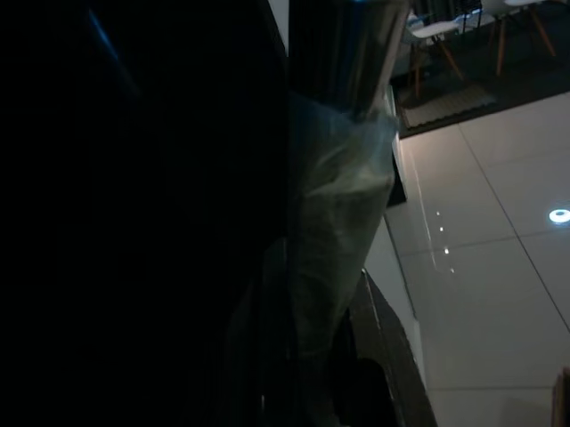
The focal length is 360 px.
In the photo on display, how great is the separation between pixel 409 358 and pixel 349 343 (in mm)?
11

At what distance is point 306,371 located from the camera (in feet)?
0.224

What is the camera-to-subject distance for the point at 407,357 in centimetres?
6.5

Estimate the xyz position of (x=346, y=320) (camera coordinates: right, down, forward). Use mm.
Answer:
(12, 21, 69)

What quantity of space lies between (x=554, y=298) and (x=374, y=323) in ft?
3.546

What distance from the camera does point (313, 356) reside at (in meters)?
0.070

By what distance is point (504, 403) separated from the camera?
804 mm

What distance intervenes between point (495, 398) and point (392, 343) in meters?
0.966

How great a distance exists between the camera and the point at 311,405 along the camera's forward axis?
0.066 m

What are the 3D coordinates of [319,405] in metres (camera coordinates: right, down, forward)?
(0.006, 0.036, 0.066)

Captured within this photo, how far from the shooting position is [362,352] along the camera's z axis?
65mm

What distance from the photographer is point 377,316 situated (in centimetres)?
7.1

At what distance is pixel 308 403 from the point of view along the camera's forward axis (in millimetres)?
66

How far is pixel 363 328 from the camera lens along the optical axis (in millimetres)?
68

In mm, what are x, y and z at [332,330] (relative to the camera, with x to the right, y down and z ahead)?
(9, 22, 69)
